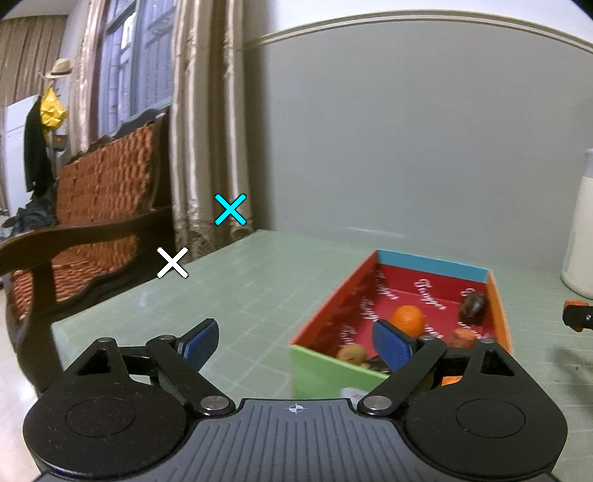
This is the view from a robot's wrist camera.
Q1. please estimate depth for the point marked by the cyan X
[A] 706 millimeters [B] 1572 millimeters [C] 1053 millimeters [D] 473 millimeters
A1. A

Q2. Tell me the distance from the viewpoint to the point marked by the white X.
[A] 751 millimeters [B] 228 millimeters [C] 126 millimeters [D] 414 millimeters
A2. A

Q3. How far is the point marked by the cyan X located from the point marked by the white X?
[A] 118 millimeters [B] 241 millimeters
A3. B

